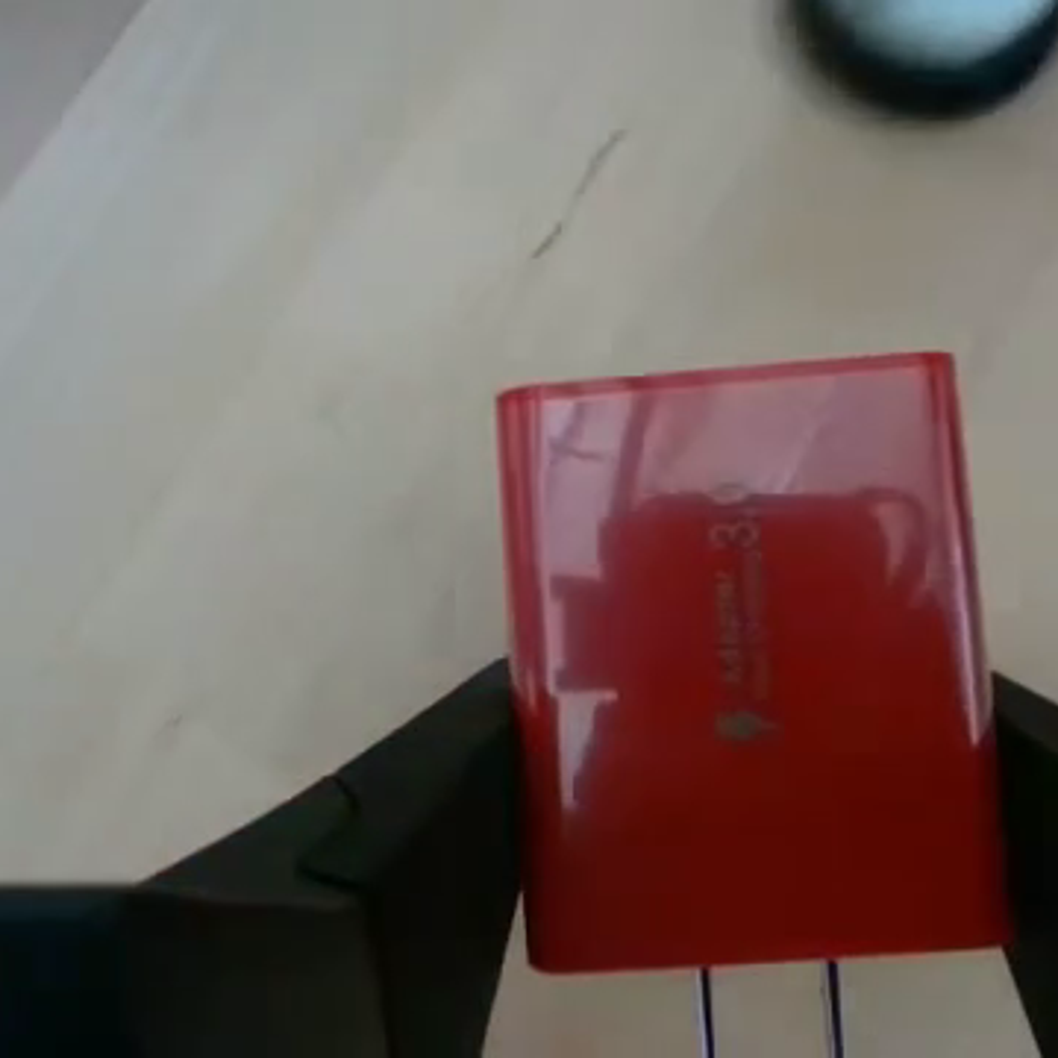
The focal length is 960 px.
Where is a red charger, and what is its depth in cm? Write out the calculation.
Position in the image: (750, 662)
Opposite edges: (729, 369), (769, 961)
Size in pixels = sqrt((769 - 729)**2 + (961 - 369)**2) = 593 px
Physical size ~ 5.5 cm
Distance from the camera = focal length * physical size / size in pixels = 960 * 5.5 / 593 = 8.9 cm
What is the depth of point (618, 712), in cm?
8.8
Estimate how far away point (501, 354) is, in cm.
14.6
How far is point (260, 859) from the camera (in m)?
0.062
